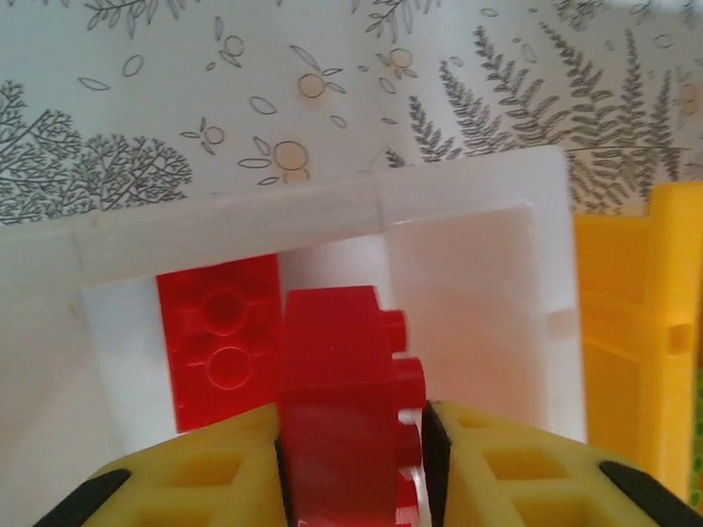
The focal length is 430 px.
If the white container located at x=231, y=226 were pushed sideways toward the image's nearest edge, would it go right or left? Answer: Left.
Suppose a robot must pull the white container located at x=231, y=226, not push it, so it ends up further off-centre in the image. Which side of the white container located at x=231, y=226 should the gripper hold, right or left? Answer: Left.
